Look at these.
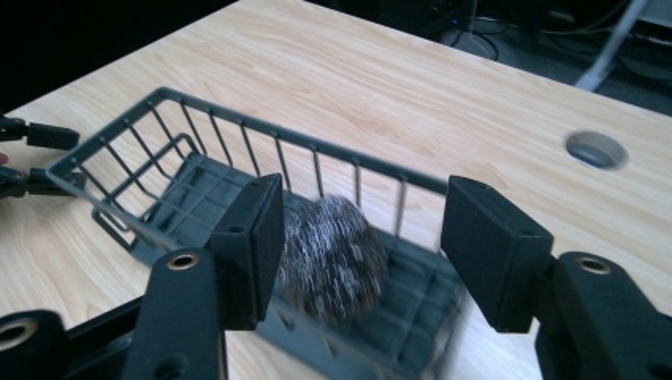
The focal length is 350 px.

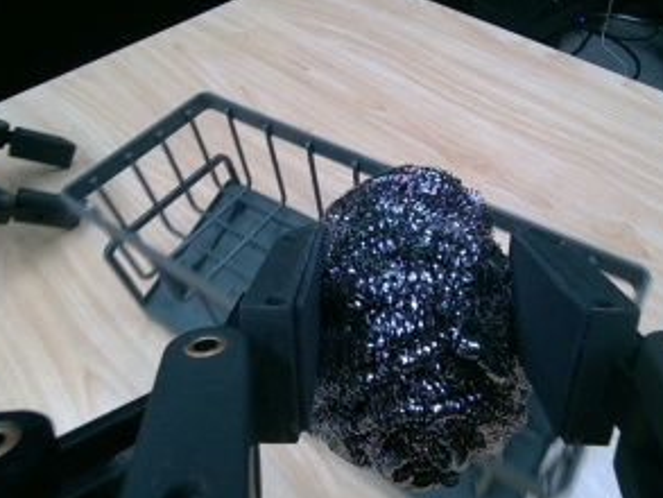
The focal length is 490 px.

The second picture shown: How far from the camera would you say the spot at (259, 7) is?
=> 552 mm
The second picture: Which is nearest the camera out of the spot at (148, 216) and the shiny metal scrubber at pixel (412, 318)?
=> the shiny metal scrubber at pixel (412, 318)
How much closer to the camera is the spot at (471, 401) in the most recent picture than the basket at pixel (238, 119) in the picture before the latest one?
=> 129 mm
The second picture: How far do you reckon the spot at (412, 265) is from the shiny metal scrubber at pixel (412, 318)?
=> 10 mm
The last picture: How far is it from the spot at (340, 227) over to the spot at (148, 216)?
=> 196 mm
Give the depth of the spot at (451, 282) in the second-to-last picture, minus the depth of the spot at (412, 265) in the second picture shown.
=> 104 mm
